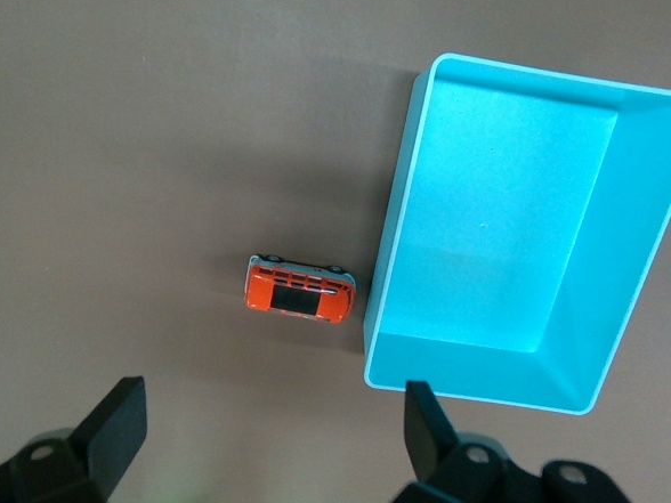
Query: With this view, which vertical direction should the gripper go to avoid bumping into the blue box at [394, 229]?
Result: Down.
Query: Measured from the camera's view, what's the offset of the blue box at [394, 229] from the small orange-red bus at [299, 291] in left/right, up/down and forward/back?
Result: 3.3 inches right, 2.5 inches up, 3.0 inches back.
